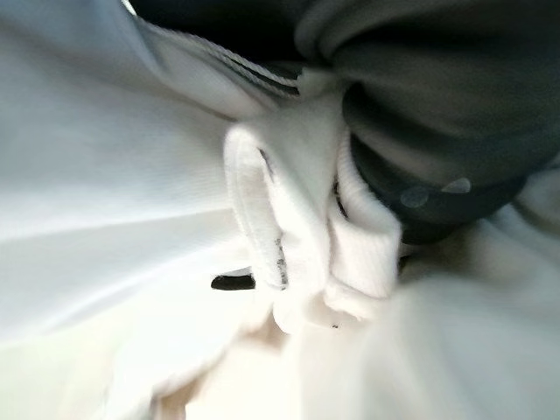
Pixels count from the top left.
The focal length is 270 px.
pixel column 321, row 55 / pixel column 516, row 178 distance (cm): 5.8
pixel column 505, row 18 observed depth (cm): 4.0
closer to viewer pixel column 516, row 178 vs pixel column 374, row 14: pixel column 374, row 14
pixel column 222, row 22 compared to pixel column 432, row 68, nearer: pixel column 432, row 68
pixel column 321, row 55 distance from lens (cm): 6.3
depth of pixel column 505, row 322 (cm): 7.0
